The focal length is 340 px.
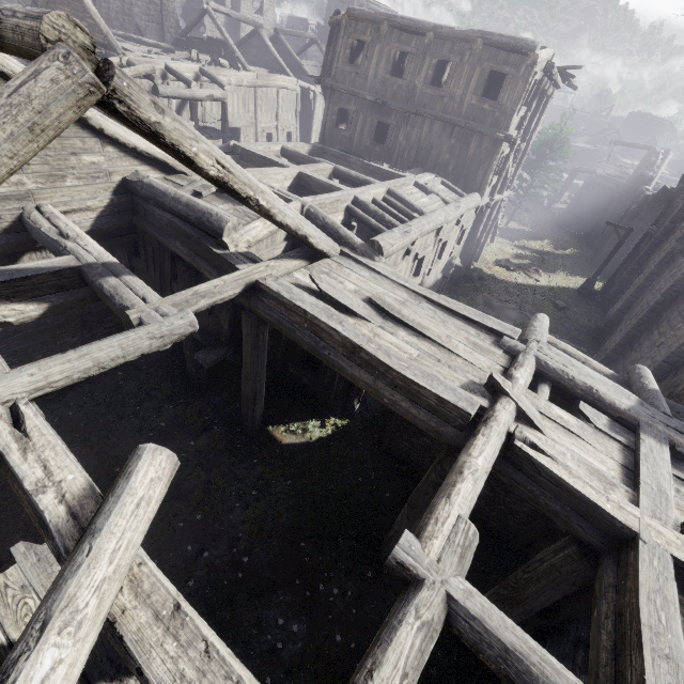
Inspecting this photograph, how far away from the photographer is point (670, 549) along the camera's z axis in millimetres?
3865

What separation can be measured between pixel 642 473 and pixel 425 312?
158 inches

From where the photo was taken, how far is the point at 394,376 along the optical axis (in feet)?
17.2

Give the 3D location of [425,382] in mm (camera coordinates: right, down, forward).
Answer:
(1244, 594, 5070)

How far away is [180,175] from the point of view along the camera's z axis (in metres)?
8.67

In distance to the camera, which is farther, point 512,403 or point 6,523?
point 6,523

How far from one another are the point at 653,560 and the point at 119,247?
11.7 meters

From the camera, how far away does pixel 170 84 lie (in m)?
20.4

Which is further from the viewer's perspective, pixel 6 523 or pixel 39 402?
pixel 39 402

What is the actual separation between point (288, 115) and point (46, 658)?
112ft

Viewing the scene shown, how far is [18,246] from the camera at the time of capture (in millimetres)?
6887

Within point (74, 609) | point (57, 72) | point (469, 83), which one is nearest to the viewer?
point (74, 609)

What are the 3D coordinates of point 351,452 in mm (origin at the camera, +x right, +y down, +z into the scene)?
(273, 3323, 10273)

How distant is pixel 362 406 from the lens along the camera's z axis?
11.7m

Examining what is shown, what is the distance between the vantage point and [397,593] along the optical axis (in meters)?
7.89

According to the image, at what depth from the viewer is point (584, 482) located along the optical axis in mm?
4305

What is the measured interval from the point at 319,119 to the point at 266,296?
32496 mm

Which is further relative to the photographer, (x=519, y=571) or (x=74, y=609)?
(x=519, y=571)

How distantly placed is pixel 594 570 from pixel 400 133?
17.8 metres

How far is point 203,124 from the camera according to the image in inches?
905

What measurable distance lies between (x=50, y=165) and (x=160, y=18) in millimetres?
37036

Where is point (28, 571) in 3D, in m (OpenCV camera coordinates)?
(-4.51, 3.30, 4.92)

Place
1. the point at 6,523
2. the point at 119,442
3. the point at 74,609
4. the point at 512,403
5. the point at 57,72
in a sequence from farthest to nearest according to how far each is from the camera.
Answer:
the point at 119,442
the point at 6,523
the point at 512,403
the point at 57,72
the point at 74,609
